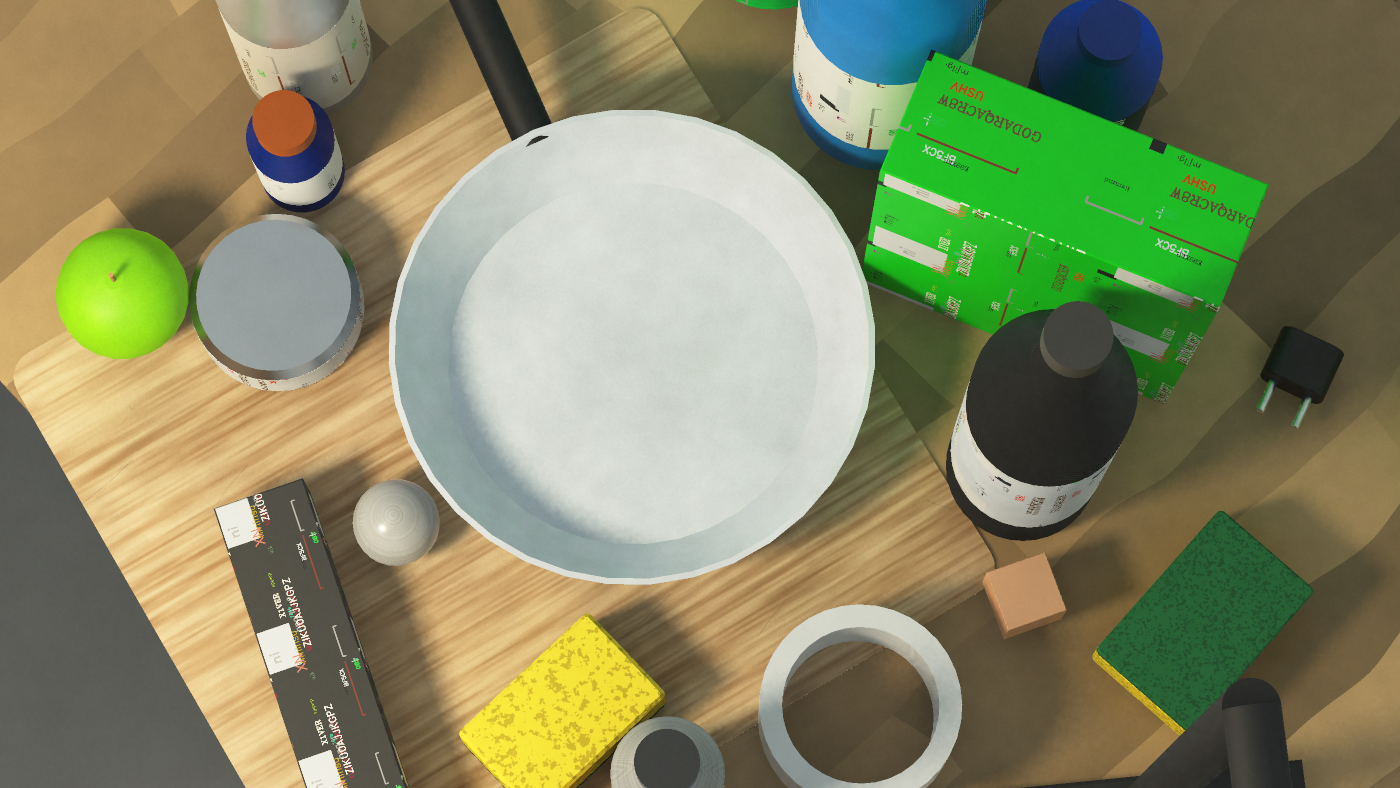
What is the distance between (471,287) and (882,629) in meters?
0.28

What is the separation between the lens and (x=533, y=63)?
202.8 centimetres

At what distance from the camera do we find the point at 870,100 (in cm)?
189.5

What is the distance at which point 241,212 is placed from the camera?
2.01m

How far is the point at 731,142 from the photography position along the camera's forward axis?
197.6cm

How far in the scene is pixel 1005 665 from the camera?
6.451ft

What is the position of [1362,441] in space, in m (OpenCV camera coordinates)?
(0.333, 0.024, 1.989)

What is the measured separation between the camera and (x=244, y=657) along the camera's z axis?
1.97m

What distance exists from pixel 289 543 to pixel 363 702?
8.7cm

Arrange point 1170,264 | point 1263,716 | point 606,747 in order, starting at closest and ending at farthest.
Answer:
point 1263,716
point 1170,264
point 606,747

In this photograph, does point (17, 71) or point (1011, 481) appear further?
point (17, 71)

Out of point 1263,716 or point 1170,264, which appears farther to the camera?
point 1170,264

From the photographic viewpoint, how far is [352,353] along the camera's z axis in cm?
199.7

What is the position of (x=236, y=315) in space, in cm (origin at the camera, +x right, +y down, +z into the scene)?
(-23.0, -3.9, 196.5)

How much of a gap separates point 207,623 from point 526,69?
0.32m

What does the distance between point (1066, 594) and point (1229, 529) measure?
8.8 centimetres

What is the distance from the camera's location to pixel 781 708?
1912 millimetres
